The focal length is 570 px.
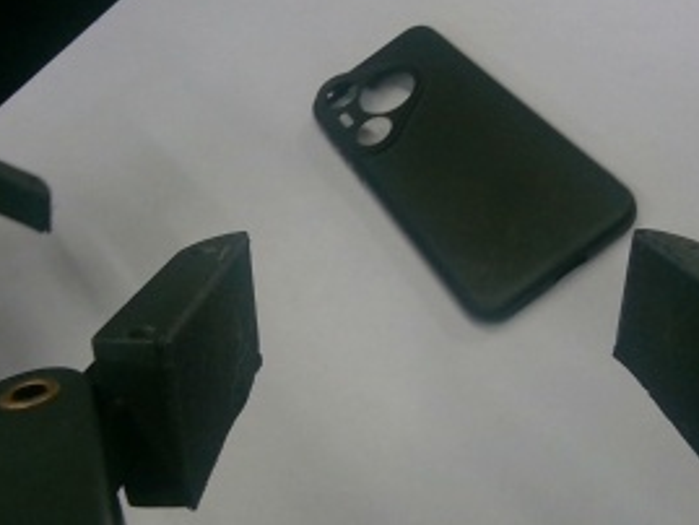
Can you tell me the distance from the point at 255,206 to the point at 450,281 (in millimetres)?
122

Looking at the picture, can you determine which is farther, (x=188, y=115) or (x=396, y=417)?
(x=188, y=115)

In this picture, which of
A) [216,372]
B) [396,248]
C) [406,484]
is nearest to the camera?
[216,372]

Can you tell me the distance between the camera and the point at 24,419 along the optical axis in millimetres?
68

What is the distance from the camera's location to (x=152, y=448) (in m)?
0.076

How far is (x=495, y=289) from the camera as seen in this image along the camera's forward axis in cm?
20.8

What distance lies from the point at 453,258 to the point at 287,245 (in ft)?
0.289

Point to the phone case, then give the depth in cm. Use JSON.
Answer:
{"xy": [474, 170], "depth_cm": 23.8}

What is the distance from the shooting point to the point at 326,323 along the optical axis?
24.3 cm

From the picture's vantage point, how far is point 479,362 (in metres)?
0.205

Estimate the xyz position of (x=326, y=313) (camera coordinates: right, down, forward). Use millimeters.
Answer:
(-10, 22, 246)

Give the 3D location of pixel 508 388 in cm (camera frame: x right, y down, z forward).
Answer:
(5.7, 4.5, 19.6)

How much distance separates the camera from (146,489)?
7.8cm

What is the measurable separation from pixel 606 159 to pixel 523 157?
0.110 feet

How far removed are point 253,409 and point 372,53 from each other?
19.1 centimetres

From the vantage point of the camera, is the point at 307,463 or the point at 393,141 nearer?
the point at 307,463

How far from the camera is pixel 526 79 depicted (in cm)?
26.3

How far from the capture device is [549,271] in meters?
0.203
